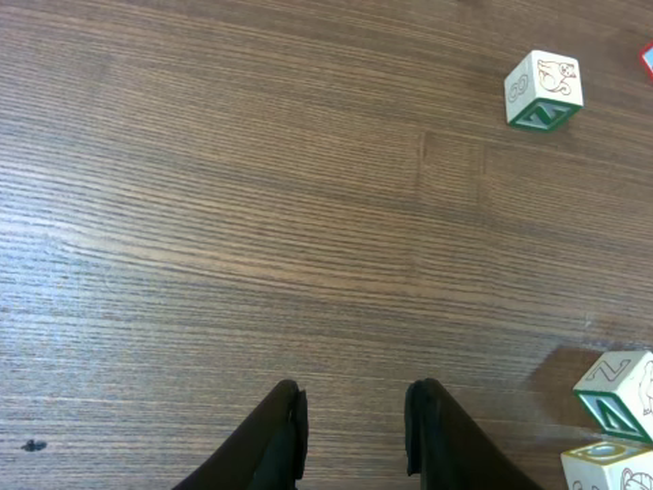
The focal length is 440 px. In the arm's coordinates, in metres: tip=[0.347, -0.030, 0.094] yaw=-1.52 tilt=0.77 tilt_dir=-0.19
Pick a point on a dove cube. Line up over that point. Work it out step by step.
Dove cube: at (631, 396)
Spot straight below the gripper: (304, 389)
Gap right in the image ≈ 0.145 m
Gap up in the image ≈ -0.002 m
Image right, in the arm's axes = (cos(yaw), sin(yaw)) = (cos(-1.52), sin(-1.52)) = (0.051, -0.999)
Image up, in the arm's axes = (-sin(yaw), cos(yaw)) = (0.999, 0.051)
Move = gap right × image right + gap up × image up = 0.145 × (0.051, -0.999) + (-0.002) × (0.999, 0.051) = (0.005, -0.145) m
Target = tip + move = (0.347, -0.030) + (0.005, -0.145) = (0.352, -0.175) m
Length of the move = √(0.005² + (-0.145)²) = 0.145 m
Lined up to begin with (within 0.02 m)? 0.145 ≥ 0.02, so no
